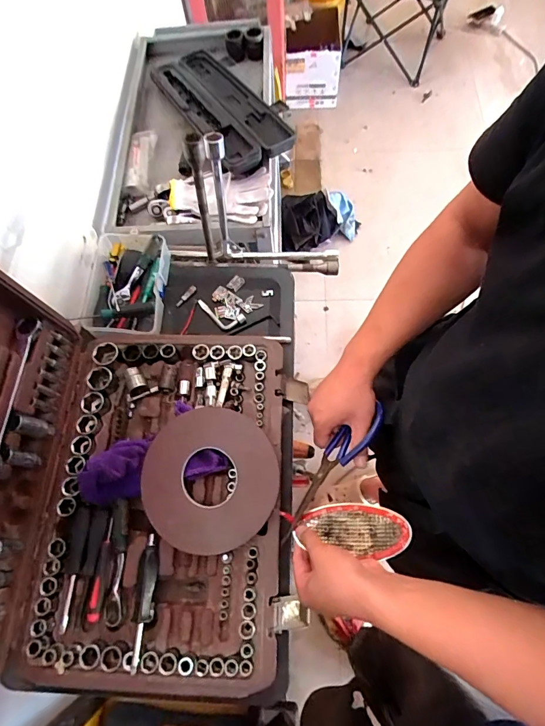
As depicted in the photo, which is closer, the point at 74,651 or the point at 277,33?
the point at 74,651

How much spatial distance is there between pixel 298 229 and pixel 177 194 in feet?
2.694

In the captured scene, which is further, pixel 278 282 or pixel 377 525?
pixel 278 282

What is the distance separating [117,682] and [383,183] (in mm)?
1862

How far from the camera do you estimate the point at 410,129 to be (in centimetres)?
177.9

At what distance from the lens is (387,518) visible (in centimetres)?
47.8

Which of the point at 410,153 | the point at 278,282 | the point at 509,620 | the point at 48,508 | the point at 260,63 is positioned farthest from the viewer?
the point at 410,153

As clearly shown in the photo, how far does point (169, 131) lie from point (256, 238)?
0.407 m

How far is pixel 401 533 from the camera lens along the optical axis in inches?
18.10

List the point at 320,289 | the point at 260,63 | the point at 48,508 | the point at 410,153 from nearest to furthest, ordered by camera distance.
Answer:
the point at 48,508, the point at 260,63, the point at 320,289, the point at 410,153

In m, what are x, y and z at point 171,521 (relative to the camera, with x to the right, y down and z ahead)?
(-0.134, 0.211, 0.517)

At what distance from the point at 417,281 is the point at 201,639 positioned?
0.515m

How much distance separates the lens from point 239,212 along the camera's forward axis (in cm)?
80.2

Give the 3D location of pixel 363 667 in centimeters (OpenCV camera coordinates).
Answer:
(18.7, 62.7, 79.9)

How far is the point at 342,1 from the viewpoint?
1.804m

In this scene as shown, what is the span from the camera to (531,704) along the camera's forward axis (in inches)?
11.60

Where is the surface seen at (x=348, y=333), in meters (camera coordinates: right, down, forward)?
(0.289, -0.111, 1.476)

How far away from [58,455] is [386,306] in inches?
19.86

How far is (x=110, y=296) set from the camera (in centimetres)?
68.3

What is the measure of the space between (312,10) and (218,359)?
1.895 metres

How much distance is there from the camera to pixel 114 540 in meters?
0.519

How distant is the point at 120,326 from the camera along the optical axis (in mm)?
665

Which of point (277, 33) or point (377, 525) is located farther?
point (277, 33)
